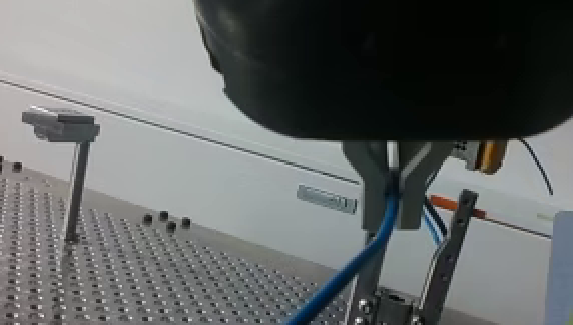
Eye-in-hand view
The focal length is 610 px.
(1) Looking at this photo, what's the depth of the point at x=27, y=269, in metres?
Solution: 0.486 m.
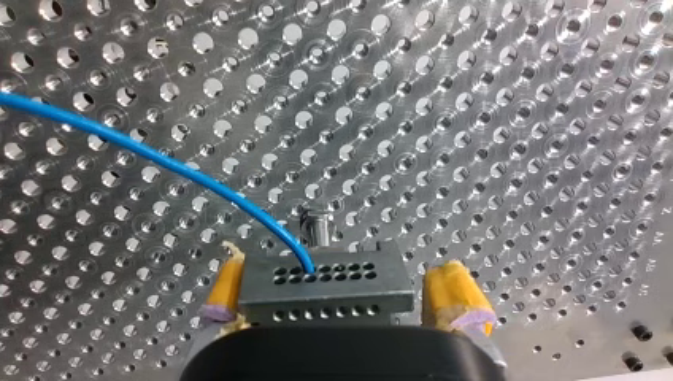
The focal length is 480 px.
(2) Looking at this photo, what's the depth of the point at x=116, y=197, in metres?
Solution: 0.248 m.
